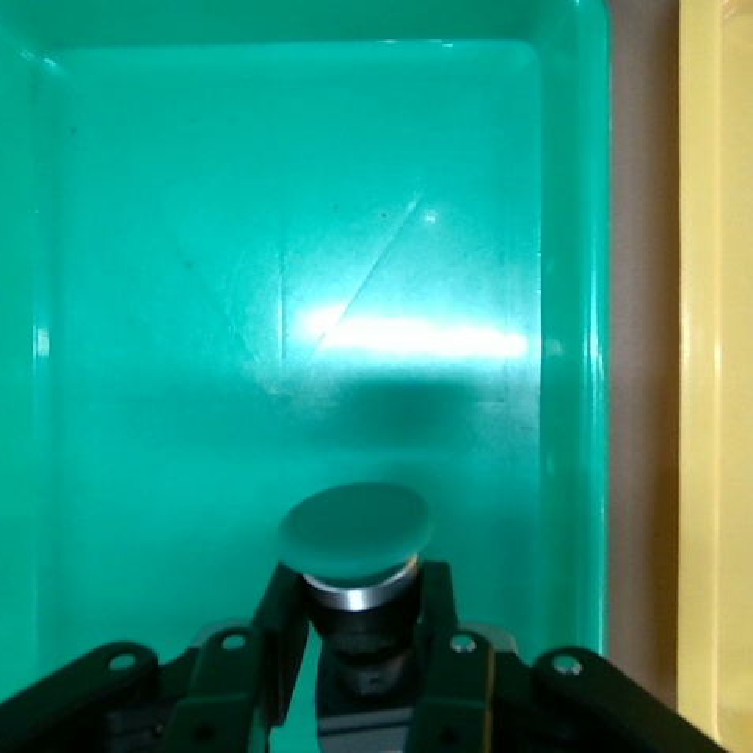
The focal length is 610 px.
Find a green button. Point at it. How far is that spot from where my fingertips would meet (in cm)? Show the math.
Where the fingertips would meet: pixel (367, 600), depth ≈ 16.4 cm
Green button: pixel (352, 532), depth ≈ 14.8 cm
Ahead = object depth - fingertip depth = 14.8 - 16.4 = -1.6 cm
Right of the fingertips ≈ -0.3 cm
Down from the fingertips ≈ -2.2 cm
Total distance = sqrt(ahead^2 + right^2 + down^2) = sqrt((-1.6)^2 + (-0.3)^2 + (-2.2)^2) = 2.7 cm
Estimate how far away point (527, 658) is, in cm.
24.8
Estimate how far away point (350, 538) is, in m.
0.146
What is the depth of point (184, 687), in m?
0.111
